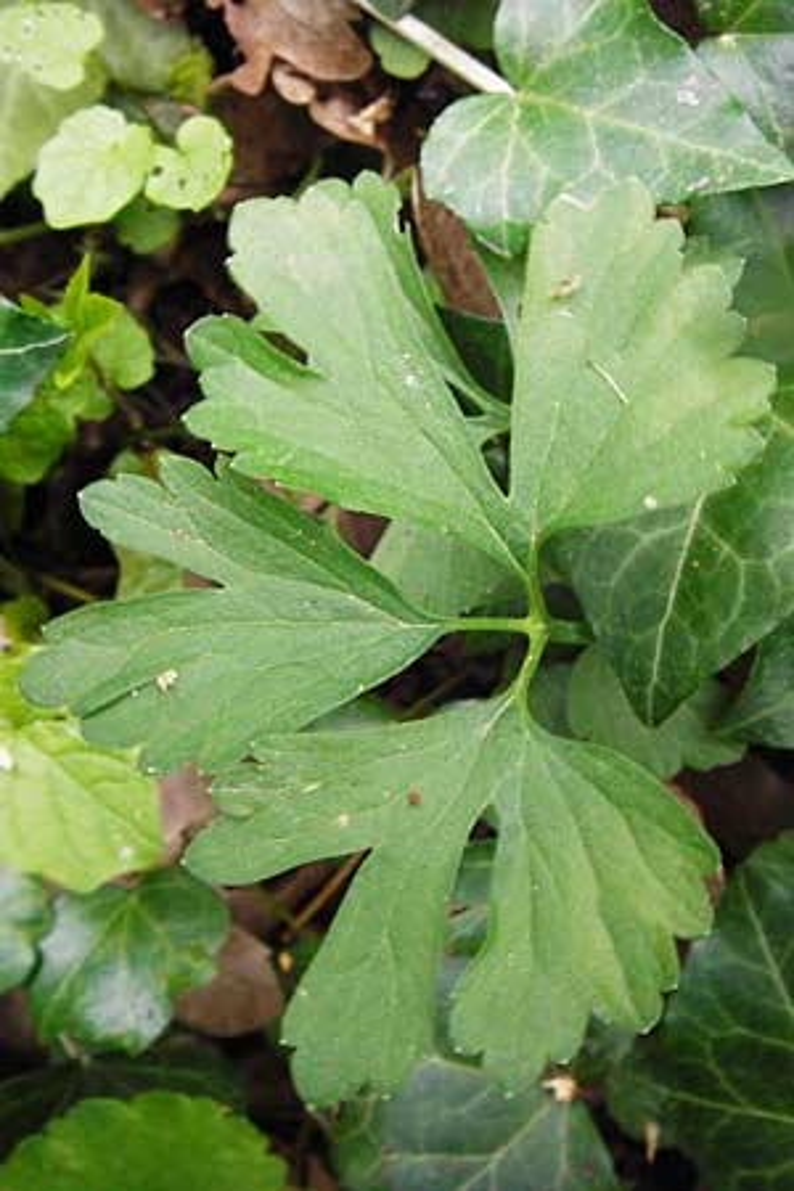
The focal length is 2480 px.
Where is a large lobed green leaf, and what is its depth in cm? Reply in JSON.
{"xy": [361, 631], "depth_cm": 24.3}
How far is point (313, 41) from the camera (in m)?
0.302
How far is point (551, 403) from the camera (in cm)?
23.7
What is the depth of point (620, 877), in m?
0.232
